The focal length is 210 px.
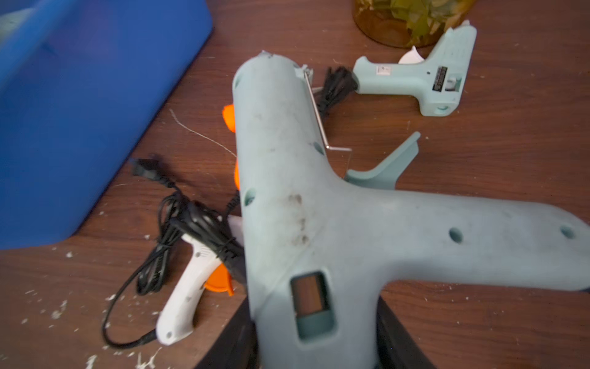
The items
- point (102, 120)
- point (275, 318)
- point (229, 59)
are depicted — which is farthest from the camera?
point (229, 59)

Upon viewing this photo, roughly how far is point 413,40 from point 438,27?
25 millimetres

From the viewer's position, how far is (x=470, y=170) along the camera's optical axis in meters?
0.207

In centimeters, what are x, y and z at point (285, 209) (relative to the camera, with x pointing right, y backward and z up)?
(-0.7, -7.6, -0.8)

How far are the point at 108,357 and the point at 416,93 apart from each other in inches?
15.67

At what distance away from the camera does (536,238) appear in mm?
83

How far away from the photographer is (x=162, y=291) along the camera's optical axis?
0.708 feet

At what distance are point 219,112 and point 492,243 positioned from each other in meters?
0.283

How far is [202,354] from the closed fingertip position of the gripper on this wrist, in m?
0.172

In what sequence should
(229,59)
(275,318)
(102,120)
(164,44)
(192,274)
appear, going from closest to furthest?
(275,318)
(192,274)
(102,120)
(164,44)
(229,59)

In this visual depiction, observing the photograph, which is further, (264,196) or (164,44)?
(164,44)

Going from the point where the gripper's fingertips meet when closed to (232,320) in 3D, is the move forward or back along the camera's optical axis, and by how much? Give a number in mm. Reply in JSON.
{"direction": "back", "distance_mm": 25}

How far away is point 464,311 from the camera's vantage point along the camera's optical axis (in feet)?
0.573

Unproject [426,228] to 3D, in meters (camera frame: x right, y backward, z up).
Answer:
(0.046, -0.079, -0.015)

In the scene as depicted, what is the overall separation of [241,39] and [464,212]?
33.9 centimetres

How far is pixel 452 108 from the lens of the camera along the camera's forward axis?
0.699 ft

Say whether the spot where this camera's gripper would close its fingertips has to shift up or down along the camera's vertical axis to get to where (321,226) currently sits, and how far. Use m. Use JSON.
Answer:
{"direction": "up", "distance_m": 0.037}

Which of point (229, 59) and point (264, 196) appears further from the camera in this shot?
point (229, 59)

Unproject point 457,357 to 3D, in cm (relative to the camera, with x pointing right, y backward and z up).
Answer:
(12.2, -16.7, -13.0)

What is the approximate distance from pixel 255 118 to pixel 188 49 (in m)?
0.271

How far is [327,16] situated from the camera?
0.292 meters

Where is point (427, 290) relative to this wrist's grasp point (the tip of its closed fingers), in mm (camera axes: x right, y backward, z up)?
(103, -88, -35)

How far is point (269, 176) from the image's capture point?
8.3 cm

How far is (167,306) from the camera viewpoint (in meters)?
0.188

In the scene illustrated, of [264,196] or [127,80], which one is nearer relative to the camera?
[264,196]

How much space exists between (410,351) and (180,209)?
0.653 feet

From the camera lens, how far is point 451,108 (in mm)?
212
